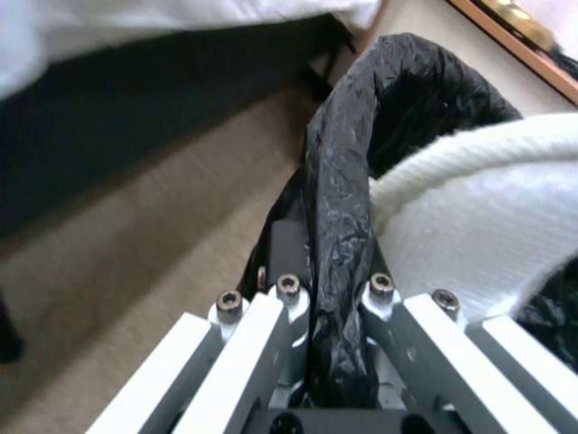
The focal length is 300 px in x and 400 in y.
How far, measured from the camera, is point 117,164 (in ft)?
1.02

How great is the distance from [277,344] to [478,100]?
6.99 inches

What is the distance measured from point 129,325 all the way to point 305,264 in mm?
420

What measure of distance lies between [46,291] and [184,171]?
0.29 metres

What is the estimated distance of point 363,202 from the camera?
0.363ft

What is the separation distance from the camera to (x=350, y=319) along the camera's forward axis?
0.303ft

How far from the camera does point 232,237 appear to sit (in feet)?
1.93

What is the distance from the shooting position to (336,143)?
12.4 cm

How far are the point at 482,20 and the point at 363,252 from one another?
0.54 metres

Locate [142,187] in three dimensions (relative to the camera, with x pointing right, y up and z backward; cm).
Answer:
(-27.8, 4.1, -56.5)

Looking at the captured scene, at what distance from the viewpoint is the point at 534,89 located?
47.0 centimetres

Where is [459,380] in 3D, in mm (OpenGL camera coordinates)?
(38, -27, -63)

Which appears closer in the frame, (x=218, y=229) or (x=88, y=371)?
(x=88, y=371)

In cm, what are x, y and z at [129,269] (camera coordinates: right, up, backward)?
(-25.4, -6.6, -47.4)

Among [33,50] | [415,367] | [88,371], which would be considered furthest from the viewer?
[88,371]

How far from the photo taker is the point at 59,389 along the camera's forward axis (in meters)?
0.36

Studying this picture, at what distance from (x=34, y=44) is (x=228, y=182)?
0.53 meters

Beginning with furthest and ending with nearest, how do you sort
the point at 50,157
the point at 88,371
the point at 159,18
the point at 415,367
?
the point at 88,371 > the point at 50,157 > the point at 159,18 > the point at 415,367

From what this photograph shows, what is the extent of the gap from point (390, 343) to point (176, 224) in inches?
20.62

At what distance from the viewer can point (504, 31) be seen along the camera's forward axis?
468mm

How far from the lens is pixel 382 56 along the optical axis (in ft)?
0.51

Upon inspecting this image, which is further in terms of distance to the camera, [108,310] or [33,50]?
[108,310]
